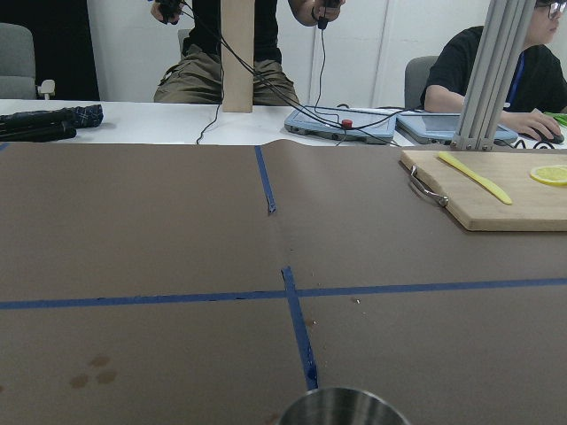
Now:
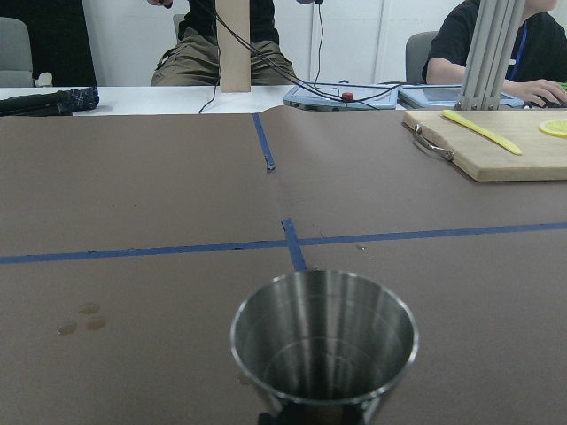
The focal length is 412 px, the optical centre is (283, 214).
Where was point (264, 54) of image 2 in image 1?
[266, 73]
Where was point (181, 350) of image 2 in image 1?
[186, 408]
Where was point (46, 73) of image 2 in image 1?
[49, 81]
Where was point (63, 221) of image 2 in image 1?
[72, 263]
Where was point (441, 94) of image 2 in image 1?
[438, 123]
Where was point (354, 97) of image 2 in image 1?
[353, 125]
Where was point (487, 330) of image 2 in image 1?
[471, 394]
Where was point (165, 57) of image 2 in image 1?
[168, 72]
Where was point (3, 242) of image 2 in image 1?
[15, 284]
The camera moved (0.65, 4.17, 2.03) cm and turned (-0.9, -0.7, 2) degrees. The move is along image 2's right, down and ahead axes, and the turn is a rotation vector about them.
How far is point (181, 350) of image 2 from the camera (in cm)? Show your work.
In image 1: (186, 408)
Lens distortion: small
Corrected for the turn = (186, 408) rotated by (0.9, 0.7, -2) degrees = (199, 403)
Parallax in y = 403 - 350 = 53 px
Pixels from centre = 403 - 214 = 189 px
Depth = (focal length * move down - pixels from centre * move ahead) / parallax = (412 * 4.17 - 189 * 2.03) / 53 = (1718.04 - 383.67) / 53 = 1334.37 / 53 = 25.2 cm
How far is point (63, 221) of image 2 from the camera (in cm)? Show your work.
In image 1: (72, 263)
Lens distortion: small
Corrected for the turn = (72, 263) rotated by (0.9, 0.7, -2) degrees = (80, 263)
Parallax in y = 263 - 221 = 42 px
Pixels from centre = 263 - 214 = 49 px
Depth = (focal length * move down - pixels from centre * move ahead) / parallax = (412 * 4.17 - 49 * 2.03) / 42 = (1718.04 - 99.47) / 42 = 1618.57 / 42 = 38.5 cm
